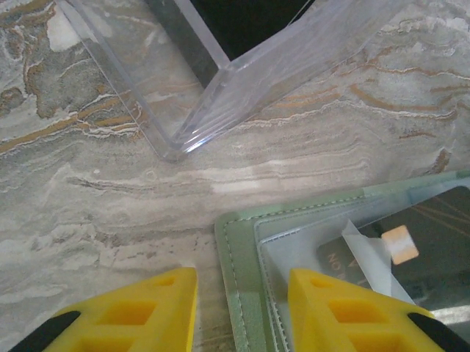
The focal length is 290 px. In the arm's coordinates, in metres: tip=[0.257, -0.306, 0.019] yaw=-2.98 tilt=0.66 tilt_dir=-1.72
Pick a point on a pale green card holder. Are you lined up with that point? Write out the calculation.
Pale green card holder: at (239, 235)
Going straight down, the gripper lands at: (239, 282)
Offset right in the image ~ -0.001 m
Offset up in the image ~ 0.015 m
Image right, in the arm's axes = (cos(yaw), sin(yaw)) = (cos(-2.98), sin(-2.98)) = (-0.987, -0.161)
Image up, in the arm's axes = (-sin(yaw), cos(yaw)) = (0.161, -0.987)
Move = offset right * image right + offset up * image up = -0.001 * (-0.987, -0.161) + 0.015 * (0.161, -0.987) = (0.003, -0.015) m
Target = tip + move = (0.257, -0.306) + (0.003, -0.015) = (0.260, -0.321) m
Length of the move = sqrt(0.003**2 + (-0.015)**2) = 0.015 m
Lined up (within 0.02 m)? 0.015 < 0.02, so yes
